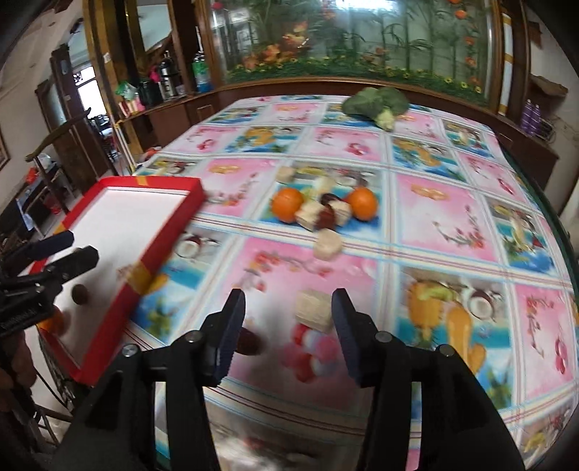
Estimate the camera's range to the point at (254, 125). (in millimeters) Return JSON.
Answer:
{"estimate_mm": 439}
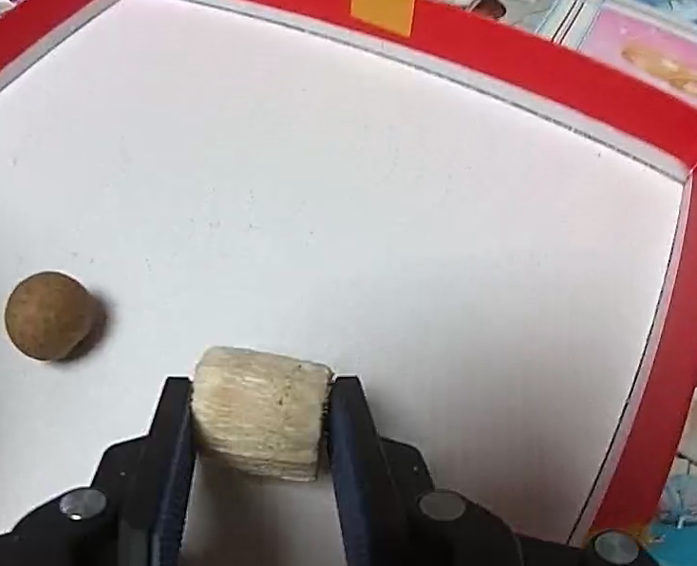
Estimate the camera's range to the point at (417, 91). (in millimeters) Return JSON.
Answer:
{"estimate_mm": 192}
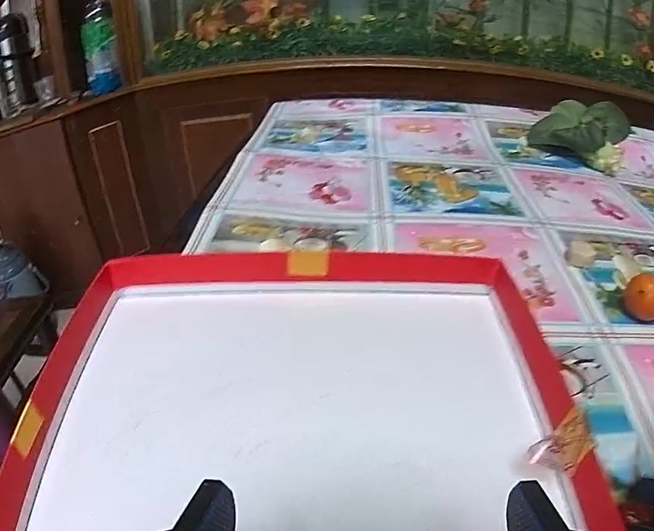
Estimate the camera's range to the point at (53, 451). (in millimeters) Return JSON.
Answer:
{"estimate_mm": 195}
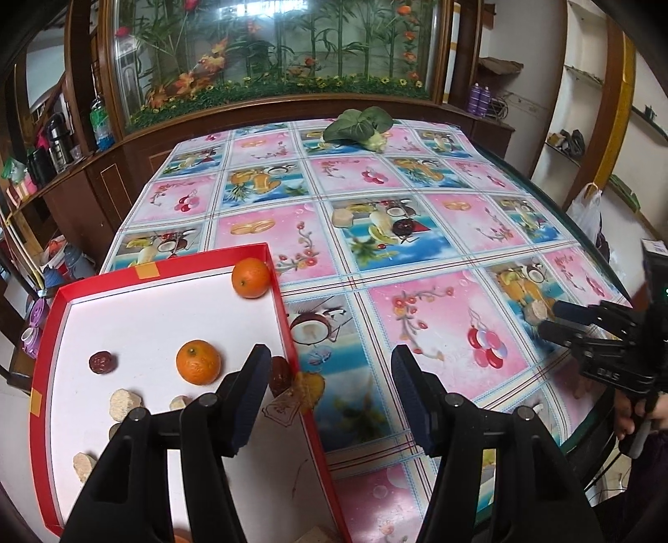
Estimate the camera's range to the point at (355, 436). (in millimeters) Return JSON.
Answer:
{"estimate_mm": 149}
